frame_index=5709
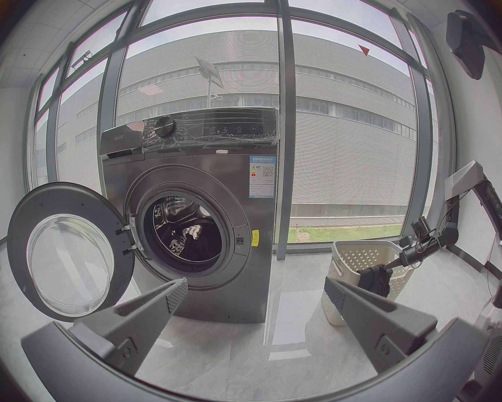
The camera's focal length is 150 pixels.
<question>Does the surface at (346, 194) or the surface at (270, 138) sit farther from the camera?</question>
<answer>the surface at (346, 194)</answer>
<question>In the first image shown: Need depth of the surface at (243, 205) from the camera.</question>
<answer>15.7 inches</answer>
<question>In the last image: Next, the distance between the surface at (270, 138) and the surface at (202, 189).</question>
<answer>8.9 inches</answer>
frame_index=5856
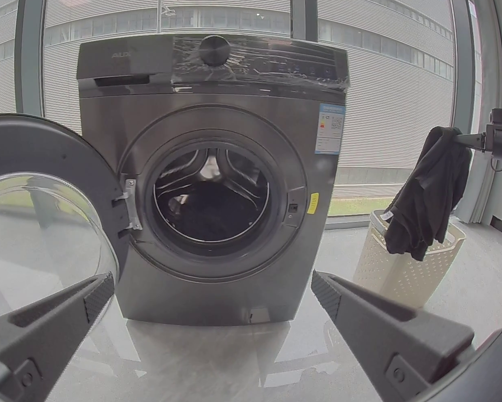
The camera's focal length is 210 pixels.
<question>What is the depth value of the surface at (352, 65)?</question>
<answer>39.2 inches</answer>
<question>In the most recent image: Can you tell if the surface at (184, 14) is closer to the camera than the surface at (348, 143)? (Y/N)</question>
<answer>Y</answer>
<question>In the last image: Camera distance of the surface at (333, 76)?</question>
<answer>15.5 inches</answer>
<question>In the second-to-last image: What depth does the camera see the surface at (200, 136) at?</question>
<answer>13.5 inches</answer>
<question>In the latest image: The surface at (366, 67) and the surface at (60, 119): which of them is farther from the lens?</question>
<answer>the surface at (366, 67)</answer>
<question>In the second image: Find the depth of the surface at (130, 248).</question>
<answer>19.0 inches</answer>
